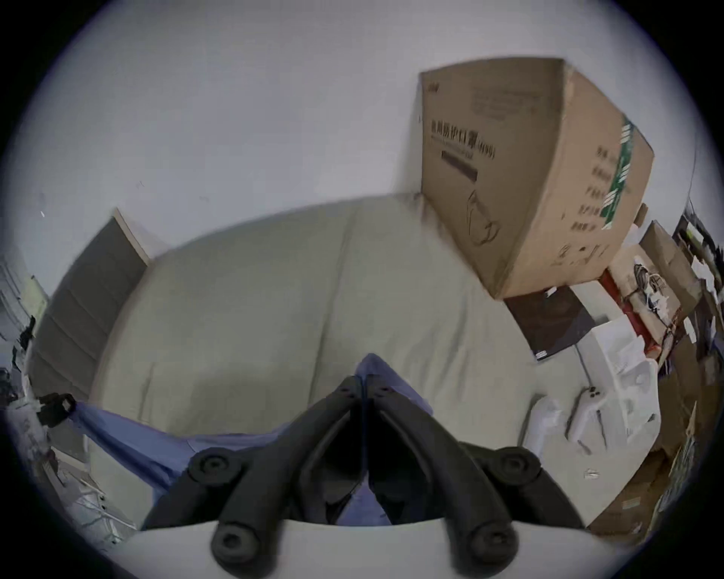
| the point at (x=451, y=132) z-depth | 0.458 m |
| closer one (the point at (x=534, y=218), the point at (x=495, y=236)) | the point at (x=534, y=218) |
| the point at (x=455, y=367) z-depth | 0.347 m |
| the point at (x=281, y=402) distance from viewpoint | 0.332 m |
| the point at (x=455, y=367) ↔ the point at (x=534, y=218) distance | 0.301 m |
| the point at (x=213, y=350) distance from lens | 0.412 m |
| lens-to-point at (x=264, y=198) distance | 0.775 m |
